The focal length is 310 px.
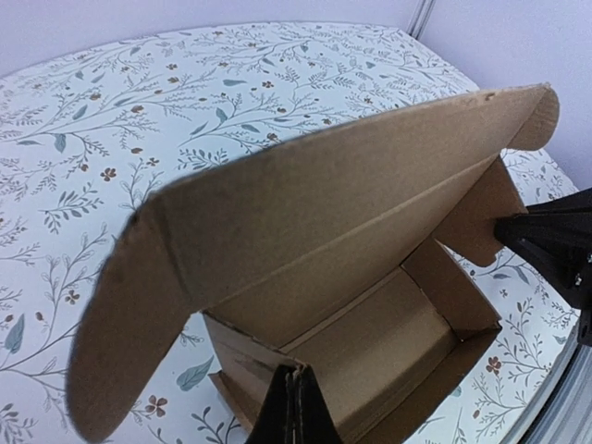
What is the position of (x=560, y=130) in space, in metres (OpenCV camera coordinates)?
(0.554, -0.179, 0.475)

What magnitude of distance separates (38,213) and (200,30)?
0.422 meters

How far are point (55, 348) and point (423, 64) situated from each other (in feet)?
2.387

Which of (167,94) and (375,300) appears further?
(167,94)

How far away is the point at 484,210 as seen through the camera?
0.169 m

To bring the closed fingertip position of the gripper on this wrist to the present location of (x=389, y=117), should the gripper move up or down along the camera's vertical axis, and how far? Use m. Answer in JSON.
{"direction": "up", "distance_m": 0.075}

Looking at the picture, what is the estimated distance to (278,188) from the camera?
6.5cm

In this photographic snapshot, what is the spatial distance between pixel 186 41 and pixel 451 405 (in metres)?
0.588

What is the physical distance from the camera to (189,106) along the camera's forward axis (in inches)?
13.47

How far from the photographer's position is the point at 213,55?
42.3cm

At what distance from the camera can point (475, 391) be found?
0.205 m

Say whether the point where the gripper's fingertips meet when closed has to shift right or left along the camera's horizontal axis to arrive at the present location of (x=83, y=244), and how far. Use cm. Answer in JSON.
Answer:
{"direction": "left", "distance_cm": 17.2}

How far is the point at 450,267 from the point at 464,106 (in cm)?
17.4

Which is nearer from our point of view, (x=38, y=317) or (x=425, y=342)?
(x=38, y=317)

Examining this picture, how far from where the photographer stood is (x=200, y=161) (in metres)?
0.295

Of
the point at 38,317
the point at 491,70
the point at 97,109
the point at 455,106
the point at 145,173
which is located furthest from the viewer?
the point at 491,70

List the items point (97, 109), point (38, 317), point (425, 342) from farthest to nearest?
point (97, 109), point (425, 342), point (38, 317)

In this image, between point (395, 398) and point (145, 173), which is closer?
point (395, 398)

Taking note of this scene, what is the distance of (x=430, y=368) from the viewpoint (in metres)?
0.218

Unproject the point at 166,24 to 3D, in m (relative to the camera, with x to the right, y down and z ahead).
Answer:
(-0.223, -0.339, 0.453)

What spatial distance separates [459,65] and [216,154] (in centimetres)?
68.6

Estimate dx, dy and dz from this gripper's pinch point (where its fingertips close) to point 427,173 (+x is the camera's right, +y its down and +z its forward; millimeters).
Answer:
(46, -68, 9)

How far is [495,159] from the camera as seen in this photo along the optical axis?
143 mm

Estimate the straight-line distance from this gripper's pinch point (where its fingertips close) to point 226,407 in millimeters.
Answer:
117

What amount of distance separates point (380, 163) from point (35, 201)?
1.011ft

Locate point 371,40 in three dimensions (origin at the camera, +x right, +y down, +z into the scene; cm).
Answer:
(16.7, -37.8, 58.7)

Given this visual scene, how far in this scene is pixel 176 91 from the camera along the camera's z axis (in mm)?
357
